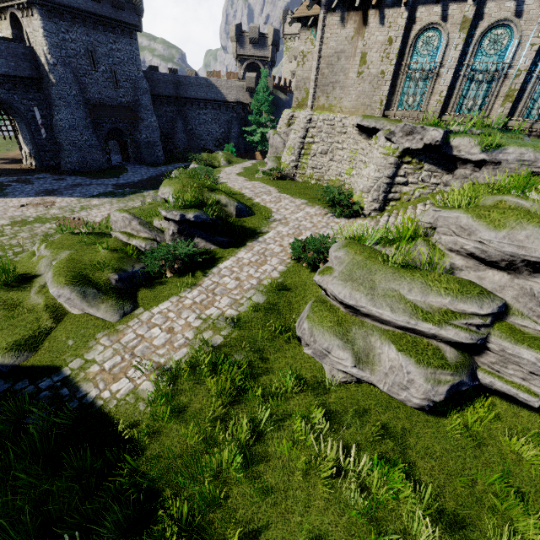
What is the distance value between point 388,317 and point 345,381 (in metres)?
2.12

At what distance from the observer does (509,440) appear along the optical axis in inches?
213

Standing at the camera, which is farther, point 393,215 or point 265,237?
point 393,215

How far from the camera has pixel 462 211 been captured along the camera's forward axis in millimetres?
5719

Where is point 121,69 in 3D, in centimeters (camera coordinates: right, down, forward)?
(-1705, -2294, 3091)

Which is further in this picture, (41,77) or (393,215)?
(41,77)

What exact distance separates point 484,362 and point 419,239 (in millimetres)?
2813

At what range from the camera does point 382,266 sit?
18.7ft

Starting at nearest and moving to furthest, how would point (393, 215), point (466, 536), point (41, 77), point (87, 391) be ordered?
point (466, 536) → point (87, 391) → point (393, 215) → point (41, 77)

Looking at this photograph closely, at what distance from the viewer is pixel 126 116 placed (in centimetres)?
3225

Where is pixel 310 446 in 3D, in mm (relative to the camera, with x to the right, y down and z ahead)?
(767, 3312, 5059)

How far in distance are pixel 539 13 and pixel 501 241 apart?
48.9 feet

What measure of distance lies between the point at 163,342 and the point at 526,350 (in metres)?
7.58

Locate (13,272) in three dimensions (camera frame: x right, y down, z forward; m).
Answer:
(-7.78, 0.06, 8.18)

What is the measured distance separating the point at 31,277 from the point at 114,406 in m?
5.75

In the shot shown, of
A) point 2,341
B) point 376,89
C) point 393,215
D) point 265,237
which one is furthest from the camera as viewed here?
point 376,89

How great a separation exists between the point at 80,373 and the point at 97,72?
36.1m

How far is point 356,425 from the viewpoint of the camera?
18.0 feet

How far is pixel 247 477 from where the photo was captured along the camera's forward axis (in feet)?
15.1

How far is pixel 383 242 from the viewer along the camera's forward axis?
6.97 m

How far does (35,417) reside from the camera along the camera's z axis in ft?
16.3

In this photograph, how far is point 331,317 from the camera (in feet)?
19.0

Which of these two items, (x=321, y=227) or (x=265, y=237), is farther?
(x=321, y=227)
